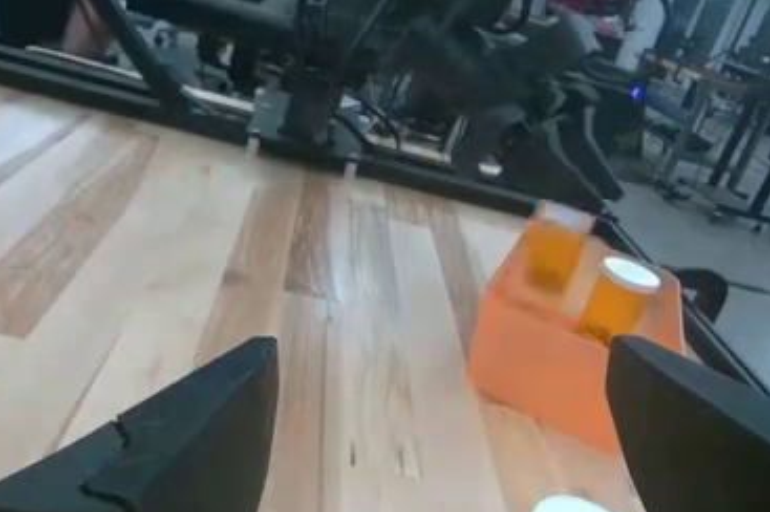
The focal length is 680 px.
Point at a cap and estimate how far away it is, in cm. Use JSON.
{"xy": [632, 273], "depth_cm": 51.8}
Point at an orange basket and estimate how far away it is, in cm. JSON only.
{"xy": [538, 364], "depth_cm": 42.4}
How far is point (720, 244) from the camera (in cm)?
454.5
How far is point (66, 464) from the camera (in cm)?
6.5
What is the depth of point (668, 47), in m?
4.443
